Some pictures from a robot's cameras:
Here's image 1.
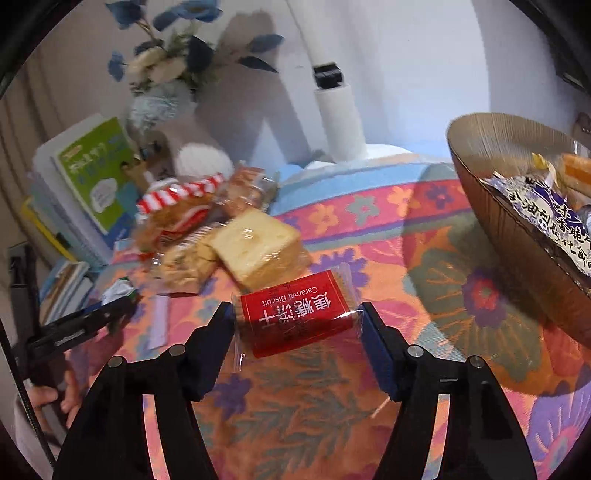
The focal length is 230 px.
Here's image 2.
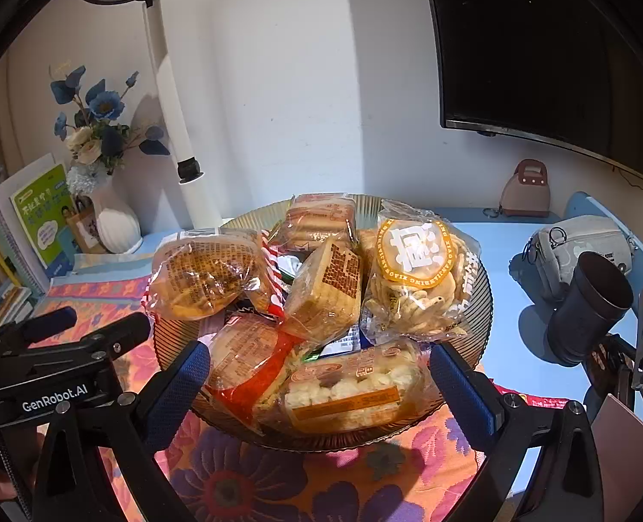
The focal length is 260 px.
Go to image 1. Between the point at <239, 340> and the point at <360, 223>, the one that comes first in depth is the point at <239, 340>.
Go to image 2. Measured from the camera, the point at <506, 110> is 210 mm away.
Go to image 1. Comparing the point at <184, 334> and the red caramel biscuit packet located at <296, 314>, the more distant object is the point at <184, 334>.
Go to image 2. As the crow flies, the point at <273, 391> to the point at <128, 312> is 276 mm.
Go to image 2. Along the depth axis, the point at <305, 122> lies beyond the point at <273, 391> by 214 mm.
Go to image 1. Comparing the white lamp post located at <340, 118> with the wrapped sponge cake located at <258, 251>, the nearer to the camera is the wrapped sponge cake.
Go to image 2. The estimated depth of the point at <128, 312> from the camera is 281 mm.
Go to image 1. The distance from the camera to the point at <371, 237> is 165 mm.
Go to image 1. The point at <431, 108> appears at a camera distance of 233 mm.
